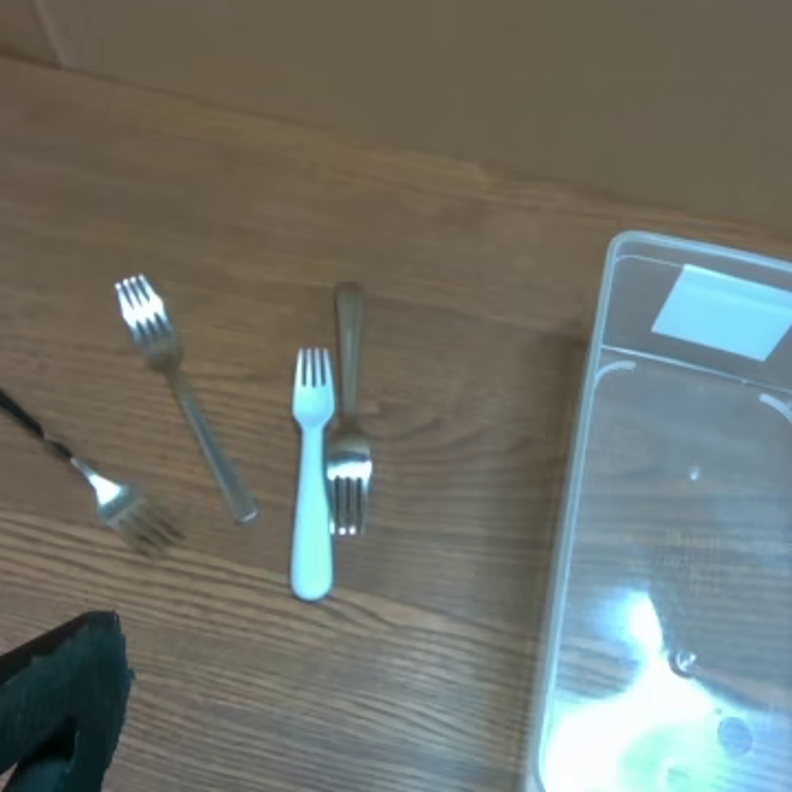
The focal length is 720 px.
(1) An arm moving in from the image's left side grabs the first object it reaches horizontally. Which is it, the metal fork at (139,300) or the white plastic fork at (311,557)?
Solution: the metal fork
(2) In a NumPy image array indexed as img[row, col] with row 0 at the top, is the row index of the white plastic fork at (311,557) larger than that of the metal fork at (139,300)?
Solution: yes
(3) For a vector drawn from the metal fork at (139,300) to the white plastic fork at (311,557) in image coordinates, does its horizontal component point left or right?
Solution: right
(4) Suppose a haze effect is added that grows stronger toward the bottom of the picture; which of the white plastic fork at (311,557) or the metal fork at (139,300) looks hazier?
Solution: the white plastic fork
